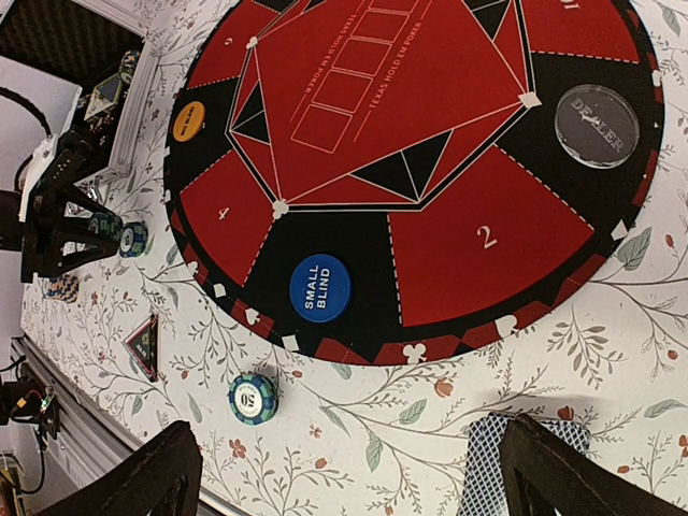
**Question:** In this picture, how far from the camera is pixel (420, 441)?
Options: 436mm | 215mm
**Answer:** 215mm

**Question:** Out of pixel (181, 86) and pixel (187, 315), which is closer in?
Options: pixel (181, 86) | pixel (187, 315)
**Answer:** pixel (187, 315)

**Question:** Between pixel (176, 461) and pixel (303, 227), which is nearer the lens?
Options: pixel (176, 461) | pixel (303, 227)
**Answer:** pixel (176, 461)

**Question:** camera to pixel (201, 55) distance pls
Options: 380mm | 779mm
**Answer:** 380mm

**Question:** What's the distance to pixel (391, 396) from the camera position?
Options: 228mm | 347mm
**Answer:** 228mm

